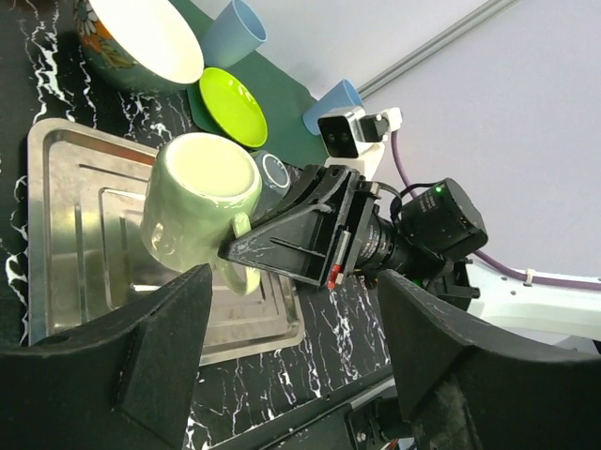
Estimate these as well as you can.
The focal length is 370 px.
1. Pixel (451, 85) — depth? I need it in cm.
about 90.4 cm
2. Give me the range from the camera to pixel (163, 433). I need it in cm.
about 9.5 cm
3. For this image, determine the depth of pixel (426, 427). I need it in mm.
about 95 mm
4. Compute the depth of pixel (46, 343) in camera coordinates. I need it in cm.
about 7.0 cm
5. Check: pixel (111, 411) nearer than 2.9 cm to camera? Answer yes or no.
no
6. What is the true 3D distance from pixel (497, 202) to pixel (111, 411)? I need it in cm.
about 89.0 cm
